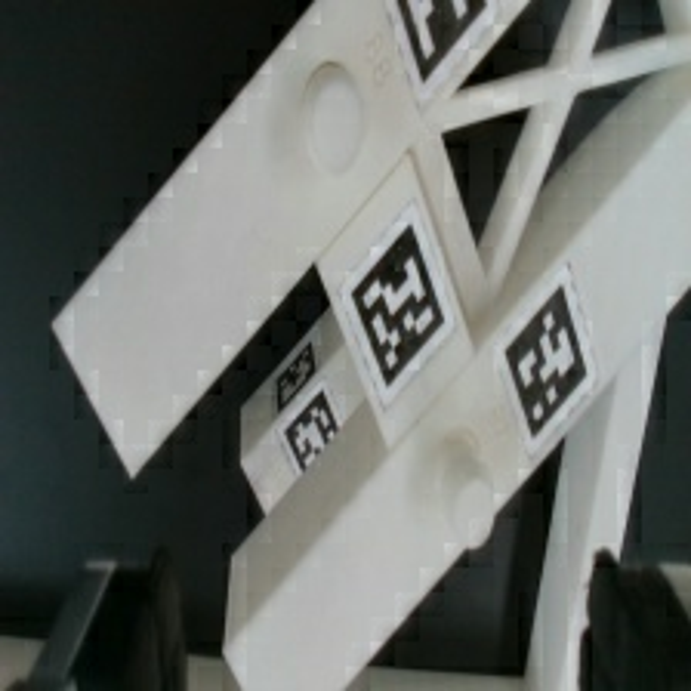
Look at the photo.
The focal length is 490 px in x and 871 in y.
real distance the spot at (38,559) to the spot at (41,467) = 3 cm
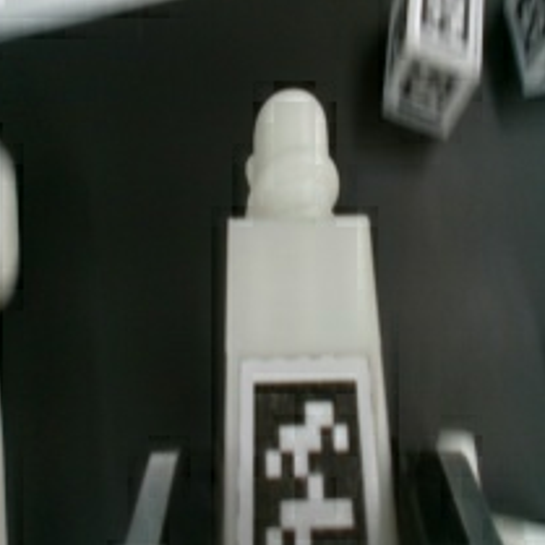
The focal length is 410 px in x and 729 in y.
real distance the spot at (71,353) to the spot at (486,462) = 17 cm
